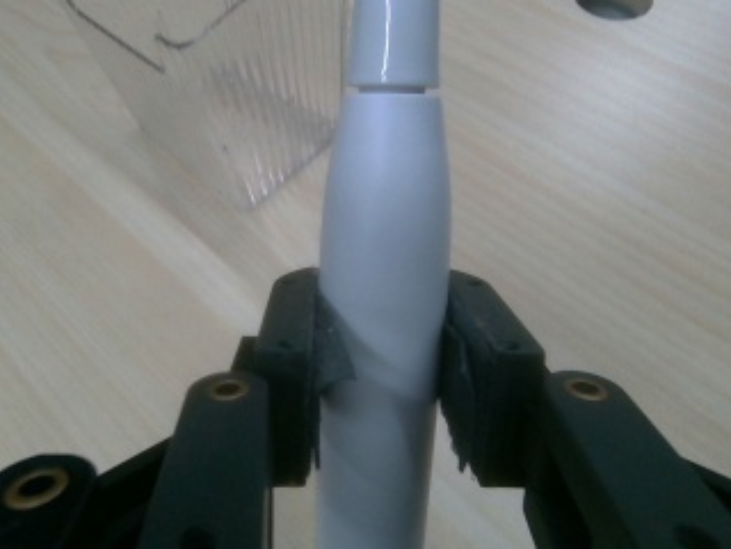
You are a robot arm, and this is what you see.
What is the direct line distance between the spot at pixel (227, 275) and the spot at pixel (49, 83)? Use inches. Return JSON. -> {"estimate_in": 7.7}
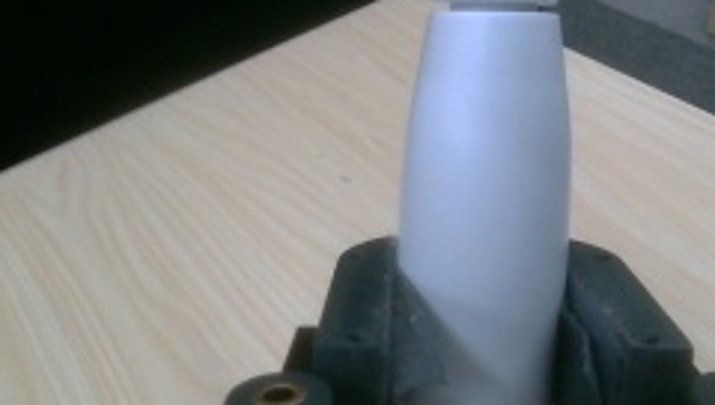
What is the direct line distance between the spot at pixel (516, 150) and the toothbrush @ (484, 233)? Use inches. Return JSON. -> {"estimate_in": 0.4}
